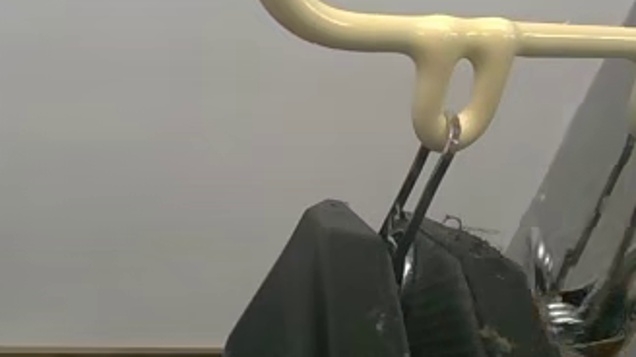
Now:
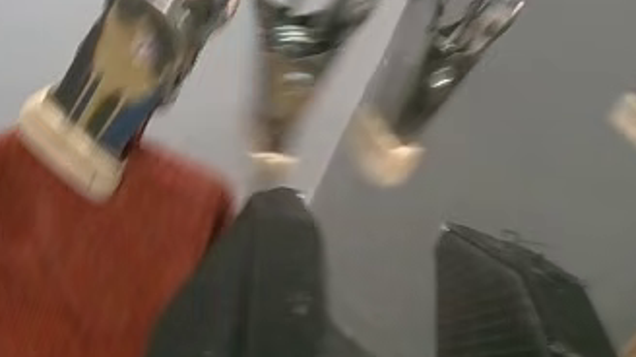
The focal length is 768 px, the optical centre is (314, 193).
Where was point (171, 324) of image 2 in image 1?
on the gripper
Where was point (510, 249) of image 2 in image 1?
on the gripper
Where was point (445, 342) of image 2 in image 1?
on the gripper
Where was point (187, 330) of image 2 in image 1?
on the gripper
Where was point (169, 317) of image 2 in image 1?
on the gripper
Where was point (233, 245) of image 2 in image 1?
on the gripper
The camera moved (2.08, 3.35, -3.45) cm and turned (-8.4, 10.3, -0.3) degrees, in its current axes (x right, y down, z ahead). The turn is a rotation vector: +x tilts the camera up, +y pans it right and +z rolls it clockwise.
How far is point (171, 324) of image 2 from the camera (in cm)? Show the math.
Match in image 1: it moves with the camera, so can't triangulate
Estimated depth ≈ 7.6 cm
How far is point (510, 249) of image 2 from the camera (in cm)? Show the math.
Match in image 1: it moves with the camera, so can't triangulate
Estimated depth ≈ 9.2 cm
